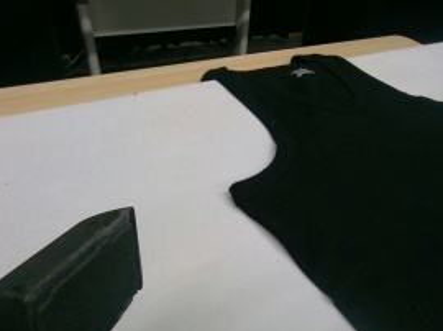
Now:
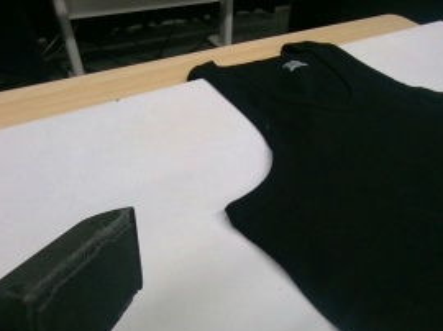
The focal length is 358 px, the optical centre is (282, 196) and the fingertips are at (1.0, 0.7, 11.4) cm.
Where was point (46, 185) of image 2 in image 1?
[64, 161]
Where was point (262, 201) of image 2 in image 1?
[265, 184]
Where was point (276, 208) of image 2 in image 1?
[277, 191]
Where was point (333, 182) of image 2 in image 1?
[333, 173]
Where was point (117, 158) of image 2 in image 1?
[131, 141]
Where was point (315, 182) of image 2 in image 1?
[316, 172]
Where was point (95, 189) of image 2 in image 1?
[110, 166]
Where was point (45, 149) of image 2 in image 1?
[65, 131]
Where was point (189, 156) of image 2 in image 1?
[198, 143]
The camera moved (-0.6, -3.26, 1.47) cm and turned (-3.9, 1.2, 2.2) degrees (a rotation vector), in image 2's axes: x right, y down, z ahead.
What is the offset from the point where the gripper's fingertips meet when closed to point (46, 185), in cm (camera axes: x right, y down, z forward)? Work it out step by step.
In image 1: (64, 161)
Lens distortion: small
With the camera's turn undone = (64, 161) rotated by (3.9, -1.2, -2.2) degrees = (50, 144)
Disparity in y = 144 - 185 = -41 px
Pixels from centre = 144 - 196 = -52 px
Depth = (focal length * move down - pixels from centre * move ahead) / disparity = (358 * (-3.26) - (-52) * 1.47) / (-41) = (-1167.08 - (-76.44)) / (-41) = -1090.64 / (-41) = 26.6 cm
Right of the camera ≈ -17.7 cm
Down from the camera ≈ -0.8 cm
Offset = (right, down, depth) - fingertips = (-17.7, -0.8, 26.6) - (1.0, 0.7, 11.4) = (-18.7, -1.5, 15.2) cm
If I closed now, would that point be between the fingertips? no
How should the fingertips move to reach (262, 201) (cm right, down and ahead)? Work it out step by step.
In image 1: (265, 184)
Lens distortion: small
With the camera's turn undone = (265, 184) rotated by (3.9, -1.2, -2.2) degrees = (256, 160)
Disparity in y = 160 - 201 = -41 px
Pixels from centre = 160 - 196 = -36 px
Depth = (focal length * move down - pixels from centre * move ahead) / disparity = (358 * (-3.26) - (-36) * 1.47) / (-41) = (-1167.08 - (-52.92)) / (-41) = -1114.16 / (-41) = 27.2 cm
Right of the camera = (x - centre x) * depth / focal length = (262 - 282) * 27.2 / 358 = -1.5 cm
Down from the camera = (y - centre y) * depth / focal length = (201 - 196) * 27.2 / 358 = 0.4 cm
Offset = (right, down, depth) - fingertips = (-1.5, 0.4, 27.2) - (1.0, 0.7, 11.4) = (-2.5, -0.3, 15.8) cm
If I closed now, would that point be between the fingertips? no
